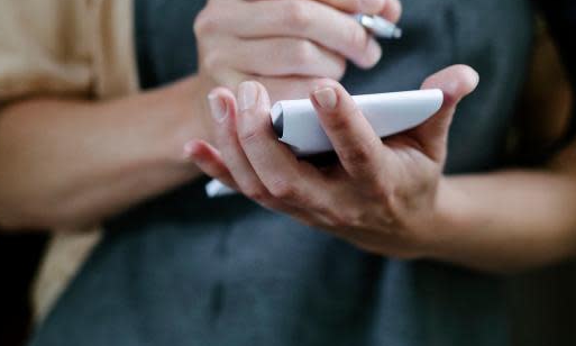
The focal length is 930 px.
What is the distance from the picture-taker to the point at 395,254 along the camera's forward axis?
56 cm

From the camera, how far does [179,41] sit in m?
0.57

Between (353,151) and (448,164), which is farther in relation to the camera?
(448,164)

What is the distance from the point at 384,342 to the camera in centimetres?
63

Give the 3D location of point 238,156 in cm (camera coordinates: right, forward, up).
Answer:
(-2, 41, 1)

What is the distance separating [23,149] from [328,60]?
0.90 ft

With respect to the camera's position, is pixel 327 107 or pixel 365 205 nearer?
pixel 327 107

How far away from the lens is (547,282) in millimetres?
1034

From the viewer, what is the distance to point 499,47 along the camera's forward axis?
0.59 metres

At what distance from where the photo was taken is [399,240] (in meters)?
0.53

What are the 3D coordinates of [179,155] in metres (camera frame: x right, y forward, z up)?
(-0.07, 0.57, 0.01)

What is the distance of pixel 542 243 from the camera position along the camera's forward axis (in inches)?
26.2

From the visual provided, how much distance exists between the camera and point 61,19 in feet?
2.04

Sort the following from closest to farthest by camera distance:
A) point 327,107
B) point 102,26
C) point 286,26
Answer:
1. point 327,107
2. point 286,26
3. point 102,26

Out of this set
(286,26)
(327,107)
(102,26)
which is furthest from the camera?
(102,26)

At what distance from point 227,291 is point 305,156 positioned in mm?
217

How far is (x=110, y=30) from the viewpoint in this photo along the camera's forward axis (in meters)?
0.61

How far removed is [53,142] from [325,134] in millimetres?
286

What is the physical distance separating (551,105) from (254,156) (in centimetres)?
37

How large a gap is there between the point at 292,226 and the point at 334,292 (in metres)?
0.05

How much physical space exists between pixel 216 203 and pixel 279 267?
0.06 metres

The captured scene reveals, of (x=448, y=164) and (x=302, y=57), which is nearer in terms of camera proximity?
(x=302, y=57)

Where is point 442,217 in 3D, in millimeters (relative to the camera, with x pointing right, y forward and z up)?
(92, 561, -26)
